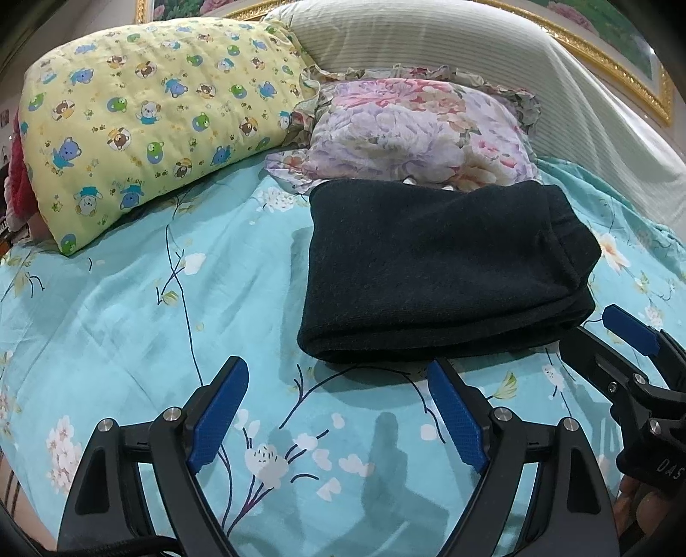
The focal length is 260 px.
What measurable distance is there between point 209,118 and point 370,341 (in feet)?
1.103

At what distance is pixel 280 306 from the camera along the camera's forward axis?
0.657 feet

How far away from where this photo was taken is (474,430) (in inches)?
2.63

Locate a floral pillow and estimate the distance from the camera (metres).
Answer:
(420,128), 0.318 metres

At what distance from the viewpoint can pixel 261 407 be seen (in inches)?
5.48

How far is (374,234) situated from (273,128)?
29.8 cm

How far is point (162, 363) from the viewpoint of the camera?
0.490ft

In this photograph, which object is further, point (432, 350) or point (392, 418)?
point (432, 350)

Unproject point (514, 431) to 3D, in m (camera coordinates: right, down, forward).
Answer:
(0.055, 0.044, 0.059)

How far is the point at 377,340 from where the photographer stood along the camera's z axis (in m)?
0.133

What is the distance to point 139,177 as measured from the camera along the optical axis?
0.216m

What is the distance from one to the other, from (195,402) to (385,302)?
0.100 m

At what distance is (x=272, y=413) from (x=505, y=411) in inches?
4.74

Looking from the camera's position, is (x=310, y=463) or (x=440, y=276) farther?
(x=440, y=276)

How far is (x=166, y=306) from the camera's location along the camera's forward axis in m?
0.183

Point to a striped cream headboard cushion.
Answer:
(492, 64)

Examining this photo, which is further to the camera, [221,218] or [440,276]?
[221,218]

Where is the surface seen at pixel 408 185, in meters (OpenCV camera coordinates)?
(0.059, -0.086, 0.203)

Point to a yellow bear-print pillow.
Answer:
(149, 123)

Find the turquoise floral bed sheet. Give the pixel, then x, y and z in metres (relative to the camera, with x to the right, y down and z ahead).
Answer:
(149,300), at (-0.160, 0.010, 0.185)

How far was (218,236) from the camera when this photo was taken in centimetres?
25.2

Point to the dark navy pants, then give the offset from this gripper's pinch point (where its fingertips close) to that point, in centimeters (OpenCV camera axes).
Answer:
[441, 274], offset (6.4, -4.3, 2.3)
